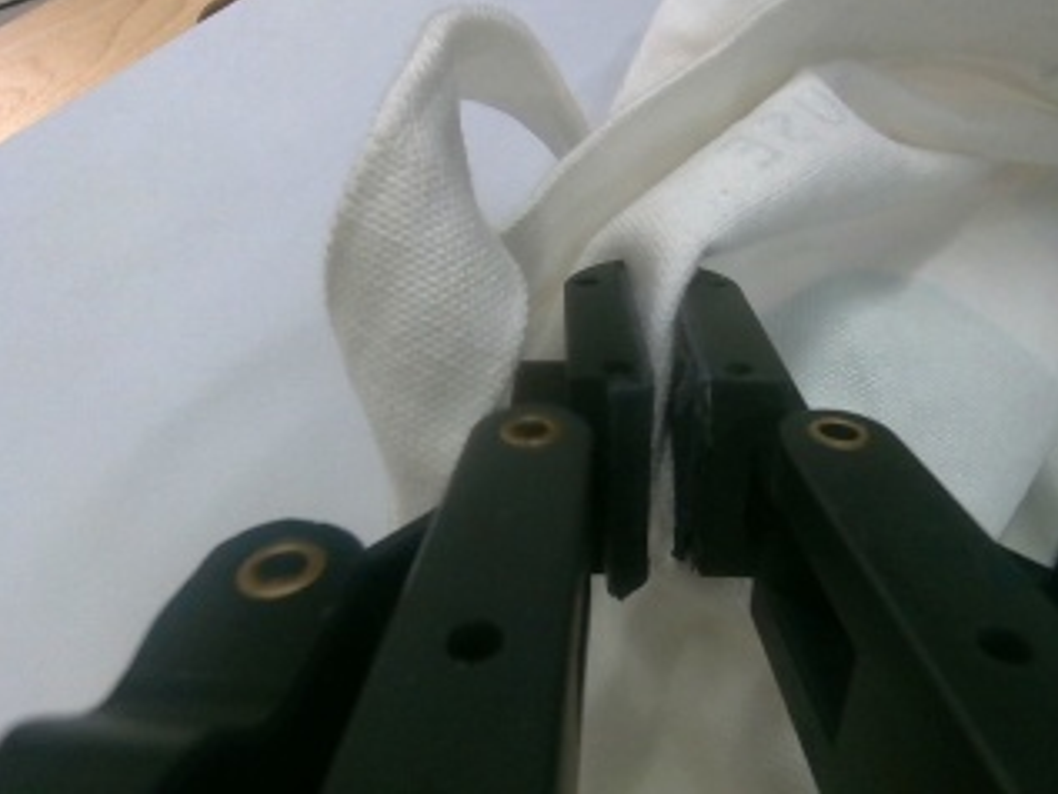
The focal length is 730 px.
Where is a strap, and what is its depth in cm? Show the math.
Location: (422, 245)
Edges: (331, 229), (526, 287)
Size in pixels = sqrt((526 - 331)^2 + (287 - 229)^2) = 203 px
Actual size ≈ 2.9 cm
Depth = focal length * actual size / size in pixels = 730 * 2.9 / 203 = 10.4 cm
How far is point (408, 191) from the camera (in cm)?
10.0
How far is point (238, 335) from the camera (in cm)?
21.2
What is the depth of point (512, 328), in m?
0.106
